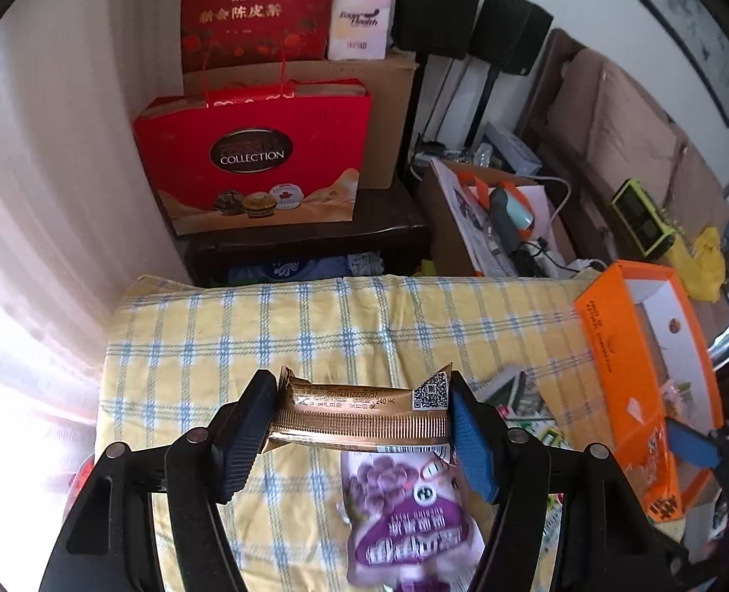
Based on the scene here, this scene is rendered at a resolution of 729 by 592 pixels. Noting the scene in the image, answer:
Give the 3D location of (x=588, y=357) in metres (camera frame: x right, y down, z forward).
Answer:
(0.218, 0.058, 0.229)

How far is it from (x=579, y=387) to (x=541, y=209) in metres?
0.557

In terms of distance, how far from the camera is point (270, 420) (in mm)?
104

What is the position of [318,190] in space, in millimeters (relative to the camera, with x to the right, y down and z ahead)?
(-71, -165, 449)

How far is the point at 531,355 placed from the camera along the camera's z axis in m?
0.222

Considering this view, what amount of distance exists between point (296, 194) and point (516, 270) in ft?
1.373

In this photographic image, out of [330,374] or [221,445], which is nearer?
[221,445]

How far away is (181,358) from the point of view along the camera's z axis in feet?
0.601

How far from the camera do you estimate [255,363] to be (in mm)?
190

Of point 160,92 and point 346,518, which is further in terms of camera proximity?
point 160,92

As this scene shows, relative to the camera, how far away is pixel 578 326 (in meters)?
0.247

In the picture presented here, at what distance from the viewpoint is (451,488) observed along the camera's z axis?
0.435 ft

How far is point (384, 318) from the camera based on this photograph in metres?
0.217

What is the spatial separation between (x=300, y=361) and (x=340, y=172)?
328 millimetres

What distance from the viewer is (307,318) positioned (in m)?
0.211

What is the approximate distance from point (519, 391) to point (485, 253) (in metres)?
0.352

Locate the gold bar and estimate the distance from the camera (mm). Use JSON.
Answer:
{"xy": [359, 413], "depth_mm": 104}

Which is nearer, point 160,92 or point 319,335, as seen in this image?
point 319,335
